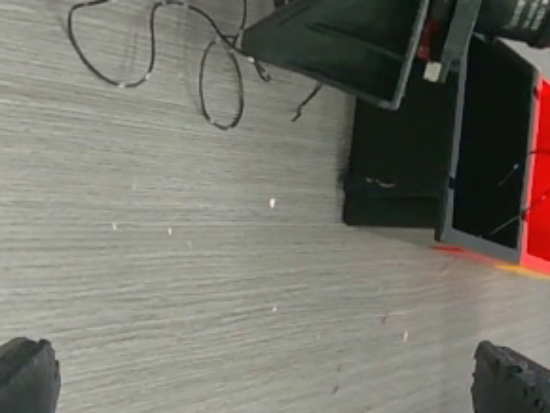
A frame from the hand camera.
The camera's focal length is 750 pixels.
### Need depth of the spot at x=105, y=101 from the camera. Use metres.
Somewhere near 0.341 metres.

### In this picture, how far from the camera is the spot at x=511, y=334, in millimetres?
713 millimetres.

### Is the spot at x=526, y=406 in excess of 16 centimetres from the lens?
no

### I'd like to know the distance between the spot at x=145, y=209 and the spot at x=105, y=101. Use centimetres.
About 5.4 centimetres, straight-line.

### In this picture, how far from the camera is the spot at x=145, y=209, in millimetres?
Roughly 360 millimetres.

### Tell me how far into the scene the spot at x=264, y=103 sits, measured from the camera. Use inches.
About 16.8 inches from the camera.

